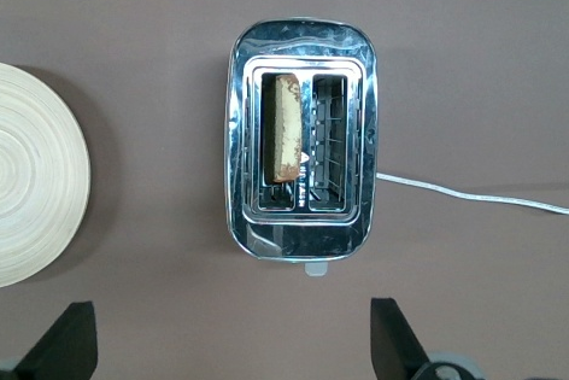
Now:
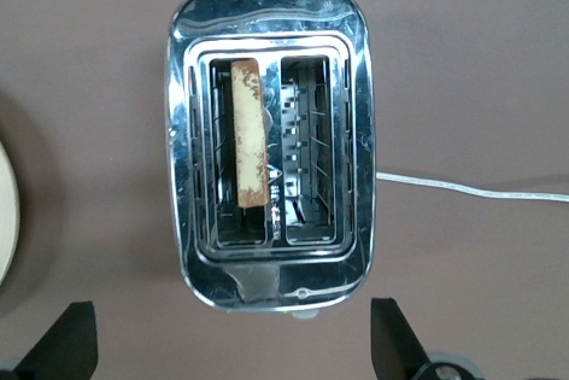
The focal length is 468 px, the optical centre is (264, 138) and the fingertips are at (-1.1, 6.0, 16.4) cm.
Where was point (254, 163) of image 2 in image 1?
[293, 146]
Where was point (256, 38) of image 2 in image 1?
[296, 59]
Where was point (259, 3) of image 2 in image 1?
[300, 34]
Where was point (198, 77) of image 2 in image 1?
[252, 85]
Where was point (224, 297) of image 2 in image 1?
[260, 247]
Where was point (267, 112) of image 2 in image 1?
[302, 112]
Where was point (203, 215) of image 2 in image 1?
[248, 185]
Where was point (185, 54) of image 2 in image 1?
[244, 68]
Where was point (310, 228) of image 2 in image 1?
[325, 203]
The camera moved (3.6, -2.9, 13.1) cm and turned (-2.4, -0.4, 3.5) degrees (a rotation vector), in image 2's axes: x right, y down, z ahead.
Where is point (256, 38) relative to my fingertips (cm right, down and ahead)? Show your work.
In image 1: (296, 59)
Lens distortion: small
Without the rotation = (296, 59) rotated by (2.4, 0.4, -3.5) degrees = (294, 37)
Shift in x = 294 - 256 = 38 px
Pixels from centre = 294 - 264 = 30 px
Depth = (focal length * move right - pixels from centre * move ahead) / shift = (468 * 3.6 - 30 * 13.1) / 38 = (1684.8 - 393) / 38 = 1291.8 / 38 = 34.0 cm
Right of the camera = (x - centre x) * depth / focal length = (256 - 264) * 34.0 / 468 = -0.6 cm
Down from the camera = (y - centre y) * depth / focal length = (38 - 138) * 34.0 / 468 = -7.3 cm
Offset = (right, down, depth) - fingertips = (-0.6, -7.3, 34.0) - (-1.1, 6.0, 16.4) = (0.5, -13.3, 17.6) cm
Between the fingers? no
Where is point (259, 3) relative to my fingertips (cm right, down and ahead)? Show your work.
In image 1: (300, 34)
Lens distortion: small
Without the rotation = (300, 34) rotated by (2.4, 0.4, -3.5) degrees = (297, 11)
Shift in x = 297 - 259 = 38 px
Pixels from centre = 297 - 264 = 33 px
Depth = (focal length * move right - pixels from centre * move ahead) / shift = (468 * 3.6 - 33 * 13.1) / 38 = (1684.8 - 432.3) / 38 = 1252.5 / 38 = 33.0 cm
Right of the camera = (x - centre x) * depth / focal length = (259 - 264) * 33.0 / 468 = -0.4 cm
Down from the camera = (y - centre y) * depth / focal length = (3 - 138) * 33.0 / 468 = -9.5 cm
Offset = (right, down, depth) - fingertips = (-0.4, -9.5, 33.0) - (-1.1, 6.0, 16.4) = (0.7, -15.5, 16.6) cm
Between the fingers? no
